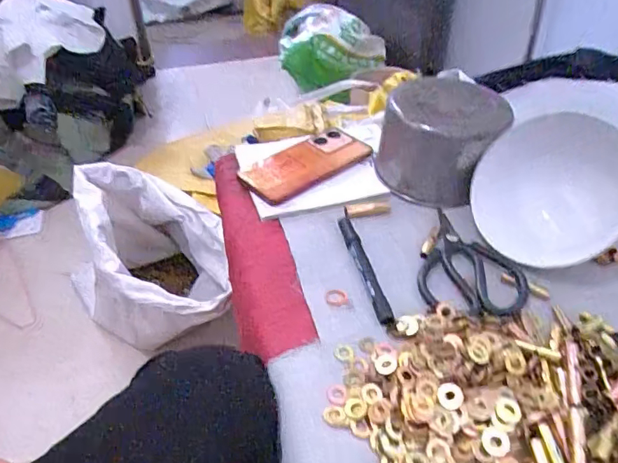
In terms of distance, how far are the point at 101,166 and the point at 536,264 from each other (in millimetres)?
629

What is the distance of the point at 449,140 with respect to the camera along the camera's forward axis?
0.503 metres

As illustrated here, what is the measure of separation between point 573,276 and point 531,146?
128mm

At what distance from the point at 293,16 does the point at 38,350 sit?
3.777 ft

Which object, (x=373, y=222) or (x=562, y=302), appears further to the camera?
(x=373, y=222)

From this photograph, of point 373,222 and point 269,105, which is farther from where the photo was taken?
point 269,105

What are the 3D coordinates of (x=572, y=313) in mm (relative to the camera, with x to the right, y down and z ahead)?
(228, 71, 434)

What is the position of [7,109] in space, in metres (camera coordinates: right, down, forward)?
(-0.667, -0.271, 1.085)

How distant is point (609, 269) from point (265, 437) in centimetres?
35.0

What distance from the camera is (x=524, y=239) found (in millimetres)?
482

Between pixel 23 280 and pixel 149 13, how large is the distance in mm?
958

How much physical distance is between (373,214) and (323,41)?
32.31 inches

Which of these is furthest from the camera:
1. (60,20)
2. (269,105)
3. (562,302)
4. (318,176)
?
(269,105)

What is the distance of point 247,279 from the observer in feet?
1.535

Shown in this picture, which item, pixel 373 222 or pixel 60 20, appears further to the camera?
pixel 60 20

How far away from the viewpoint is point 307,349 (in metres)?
0.409

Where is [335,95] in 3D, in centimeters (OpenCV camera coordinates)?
(7.2, -36.7, 134.3)

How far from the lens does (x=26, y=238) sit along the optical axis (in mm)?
1075

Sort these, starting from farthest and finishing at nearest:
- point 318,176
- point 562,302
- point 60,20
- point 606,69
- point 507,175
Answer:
point 60,20 > point 606,69 > point 318,176 > point 507,175 > point 562,302

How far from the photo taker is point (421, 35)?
4.584 feet

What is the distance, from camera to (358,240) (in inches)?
19.36

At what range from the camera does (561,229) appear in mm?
461

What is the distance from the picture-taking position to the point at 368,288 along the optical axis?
0.454 m
